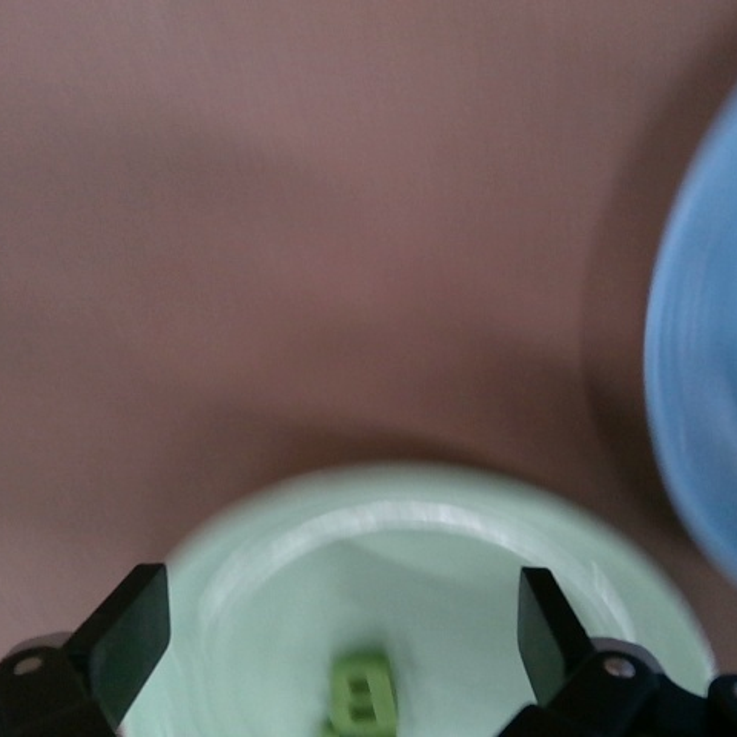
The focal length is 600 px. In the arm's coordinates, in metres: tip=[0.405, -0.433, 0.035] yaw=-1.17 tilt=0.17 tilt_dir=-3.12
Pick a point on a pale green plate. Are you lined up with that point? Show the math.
Pale green plate: at (271, 538)
Spot straight below the gripper: (357, 534)
Offset right in the picture ~ -0.027 m
Offset up in the picture ~ 0.003 m
Picture right, in the arm's axes = (cos(yaw), sin(yaw)) = (cos(-1.17), sin(-1.17)) = (0.390, -0.921)
Picture up, in the arm's axes = (-sin(yaw), cos(yaw)) = (0.921, 0.390)
Move = offset right * picture right + offset up * picture up = -0.027 * (0.390, -0.921) + 0.003 * (0.921, 0.390) = (-0.008, 0.026) m
Target = tip + move = (0.405, -0.433) + (-0.008, 0.026) = (0.397, -0.407) m
Length of the move = sqrt((-0.008)**2 + 0.026**2) = 0.027 m
Lined up (within 0.02 m)? 0.027 >= 0.02, so no
